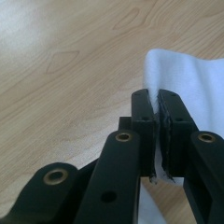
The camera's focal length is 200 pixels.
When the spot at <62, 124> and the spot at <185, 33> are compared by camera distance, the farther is the spot at <185, 33>.
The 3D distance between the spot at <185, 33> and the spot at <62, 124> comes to 13 centimetres.
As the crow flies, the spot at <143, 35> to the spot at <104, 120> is 9 centimetres.
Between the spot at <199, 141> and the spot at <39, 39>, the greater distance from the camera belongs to the spot at <39, 39>.
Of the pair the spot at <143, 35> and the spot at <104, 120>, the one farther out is the spot at <143, 35>.
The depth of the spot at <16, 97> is 15 centimetres.
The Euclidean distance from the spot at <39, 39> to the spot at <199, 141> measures 16 centimetres.
